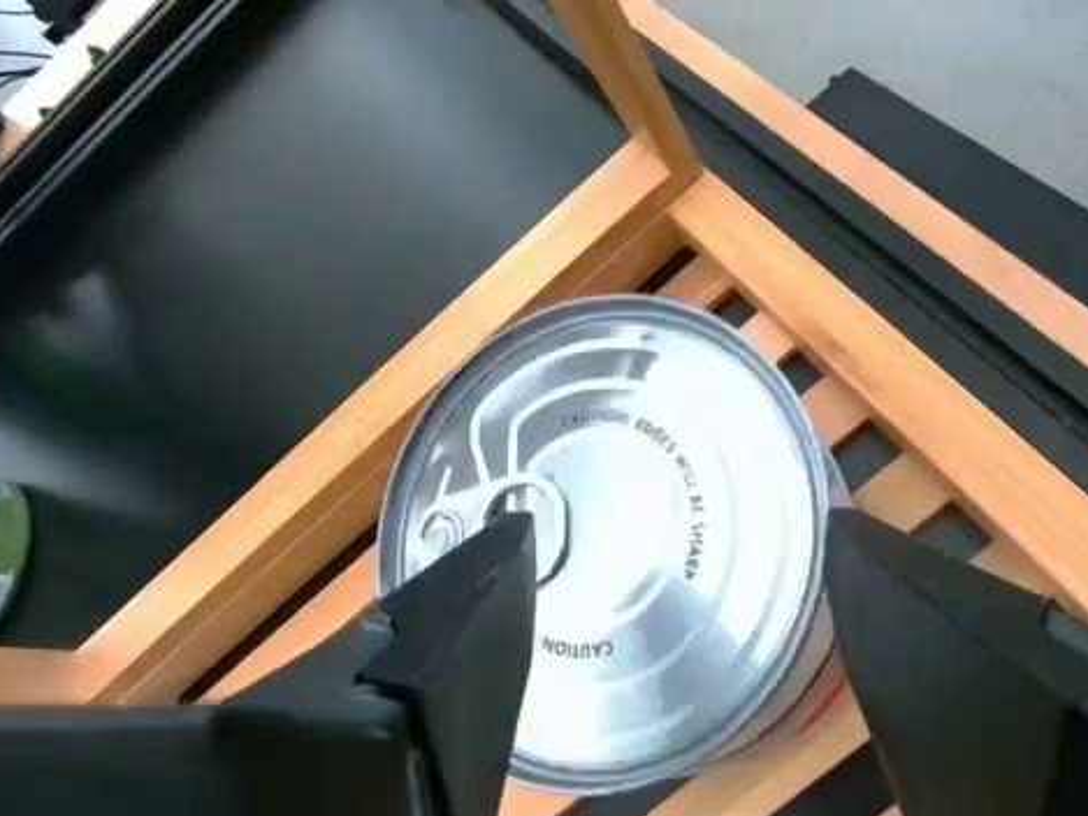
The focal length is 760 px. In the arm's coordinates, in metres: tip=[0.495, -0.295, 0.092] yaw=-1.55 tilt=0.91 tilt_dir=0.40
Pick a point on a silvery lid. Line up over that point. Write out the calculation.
Silvery lid: pixel (634, 522)
Spot straight below the gripper: (704, 569)
Gap right in the image ~ -0.012 m
Gap up in the image ~ 0.009 m
Image right, in the arm's axes = (cos(yaw), sin(yaw)) = (cos(-1.55), sin(-1.55)) = (0.021, -1.000)
Image up, in the arm's axes = (-sin(yaw), cos(yaw)) = (1.000, 0.021)
Move = gap right * image right + gap up * image up = -0.012 * (0.021, -1.000) + 0.009 * (1.000, 0.021) = (0.009, 0.012) m
Target = tip + move = (0.495, -0.295) + (0.009, 0.012) = (0.504, -0.283) m
Distance to move = sqrt(0.009**2 + 0.012**2) = 0.015 m
Lined up to begin with (within 0.02 m)? 0.015 < 0.02, so yes
